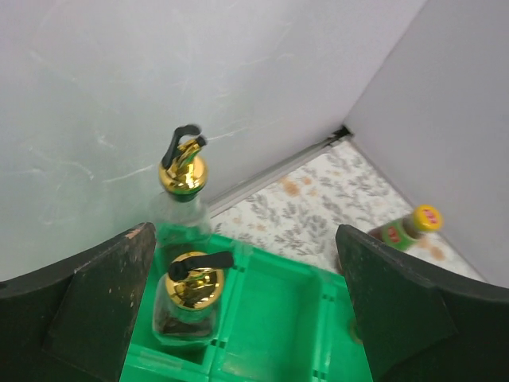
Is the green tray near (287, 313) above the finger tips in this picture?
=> No
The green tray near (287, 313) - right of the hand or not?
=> Yes
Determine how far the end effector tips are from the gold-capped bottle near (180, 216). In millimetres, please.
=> Approx. 123 mm
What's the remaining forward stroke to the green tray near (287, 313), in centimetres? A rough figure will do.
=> Approx. 7 cm
